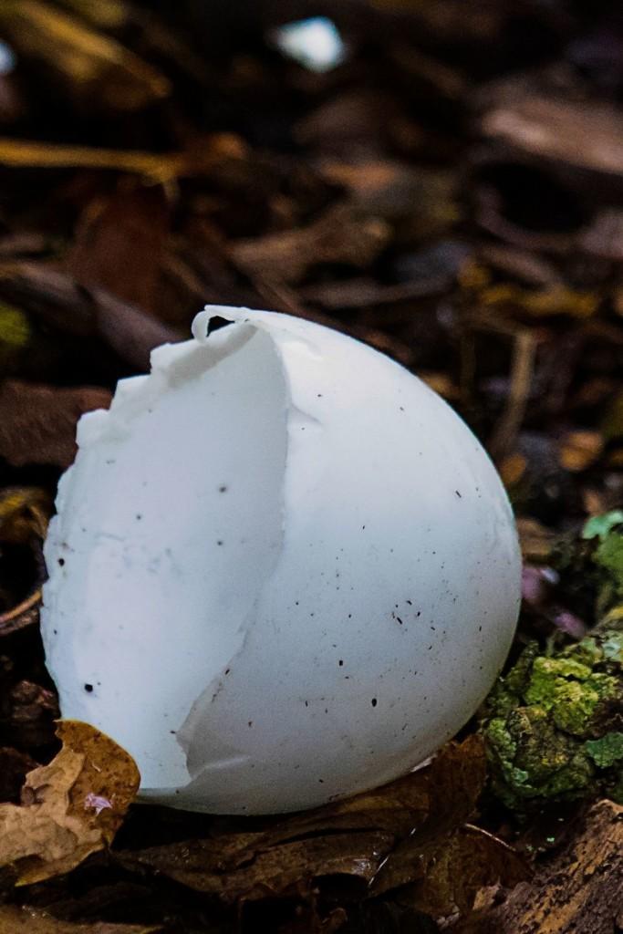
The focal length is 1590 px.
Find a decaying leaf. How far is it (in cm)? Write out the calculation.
Pixel: (341, 840)
Opposite edges: (128, 867), (472, 809)
Size in the image = sqrt((472 - 128)**2 + (867 - 809)**2) = 349 px
True size ~ 2.1 cm
Depth = focal length * true size / size in the image = 1590 * 2.1 / 349 = 9.6 cm
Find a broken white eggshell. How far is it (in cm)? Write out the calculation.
Pixel: (277, 568)
Opposite edges: (247, 811), (307, 321)
Size in the image = sqrt((307 - 247)**2 + (811 - 321)**2) = 494 px
True size ~ 2.9 cm
Depth = focal length * true size / size in the image = 1590 * 2.9 / 494 = 9.3 cm
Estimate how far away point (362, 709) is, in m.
0.089
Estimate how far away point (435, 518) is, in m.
0.091
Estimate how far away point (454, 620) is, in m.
0.092
